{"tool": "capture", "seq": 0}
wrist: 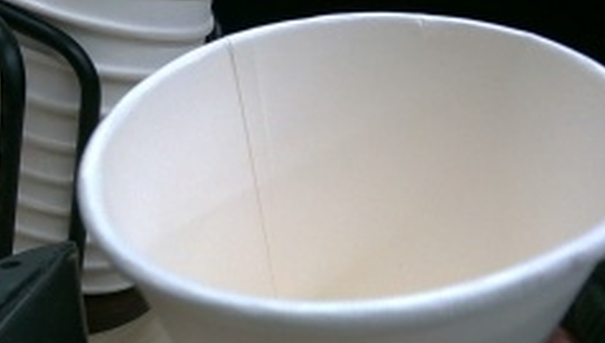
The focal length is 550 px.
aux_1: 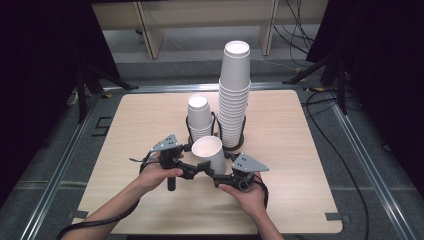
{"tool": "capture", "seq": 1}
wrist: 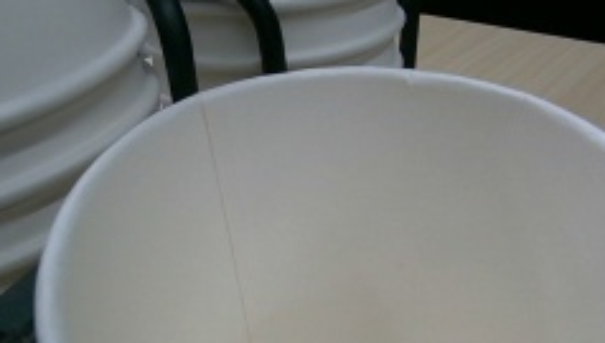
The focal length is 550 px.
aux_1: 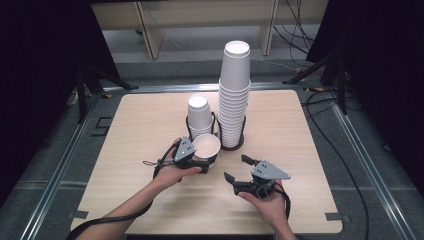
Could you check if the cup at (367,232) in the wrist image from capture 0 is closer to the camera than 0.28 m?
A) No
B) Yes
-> B) Yes
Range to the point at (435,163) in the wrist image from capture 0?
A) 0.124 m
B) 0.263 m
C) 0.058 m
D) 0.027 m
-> A) 0.124 m
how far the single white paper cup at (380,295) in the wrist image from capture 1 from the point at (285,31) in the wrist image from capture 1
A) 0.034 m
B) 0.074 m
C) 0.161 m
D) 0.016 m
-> B) 0.074 m
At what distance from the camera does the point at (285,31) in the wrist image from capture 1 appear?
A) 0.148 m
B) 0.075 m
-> A) 0.148 m
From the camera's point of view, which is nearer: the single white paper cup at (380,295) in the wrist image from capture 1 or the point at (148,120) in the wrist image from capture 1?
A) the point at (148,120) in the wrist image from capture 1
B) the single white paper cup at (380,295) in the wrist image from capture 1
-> A) the point at (148,120) in the wrist image from capture 1
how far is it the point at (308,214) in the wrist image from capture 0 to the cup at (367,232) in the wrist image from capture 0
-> 0.016 m
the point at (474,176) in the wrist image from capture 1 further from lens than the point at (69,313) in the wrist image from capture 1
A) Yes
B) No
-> A) Yes
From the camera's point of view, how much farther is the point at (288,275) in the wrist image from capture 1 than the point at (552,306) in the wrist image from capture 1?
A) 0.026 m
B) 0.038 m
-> A) 0.026 m
